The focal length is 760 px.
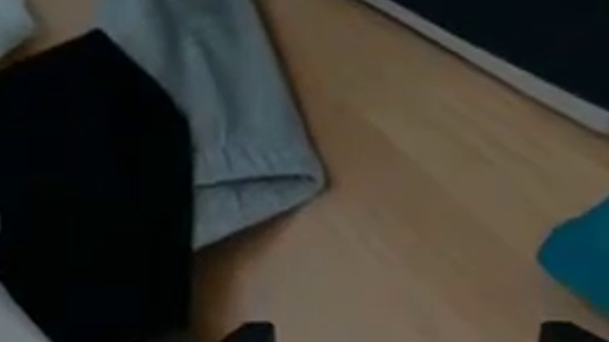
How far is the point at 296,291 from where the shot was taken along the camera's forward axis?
0.266m

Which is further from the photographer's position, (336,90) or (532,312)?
(336,90)

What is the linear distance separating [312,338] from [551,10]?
128 millimetres

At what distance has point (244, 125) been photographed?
0.287m

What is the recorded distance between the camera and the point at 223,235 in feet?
0.888

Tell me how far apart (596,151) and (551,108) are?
23mm

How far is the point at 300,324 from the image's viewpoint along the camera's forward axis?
0.259m

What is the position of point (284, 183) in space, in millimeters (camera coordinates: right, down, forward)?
(-7, 5, 279)

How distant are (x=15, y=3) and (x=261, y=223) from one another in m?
0.175

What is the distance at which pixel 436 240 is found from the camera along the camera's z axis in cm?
26.1

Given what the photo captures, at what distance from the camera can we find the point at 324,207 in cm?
28.0

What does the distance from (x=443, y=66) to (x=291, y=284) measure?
10.4cm

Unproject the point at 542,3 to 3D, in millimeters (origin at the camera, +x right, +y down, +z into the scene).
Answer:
(66, -46, 213)

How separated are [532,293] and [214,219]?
0.112 meters

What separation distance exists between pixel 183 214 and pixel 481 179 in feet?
0.346

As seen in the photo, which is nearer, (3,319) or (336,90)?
(3,319)

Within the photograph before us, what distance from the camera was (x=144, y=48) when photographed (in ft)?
0.974

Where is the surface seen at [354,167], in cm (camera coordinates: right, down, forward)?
(1.9, -0.1, 28.6)

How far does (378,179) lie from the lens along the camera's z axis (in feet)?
0.919

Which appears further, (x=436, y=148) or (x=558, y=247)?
(x=436, y=148)

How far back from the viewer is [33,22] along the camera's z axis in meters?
0.381
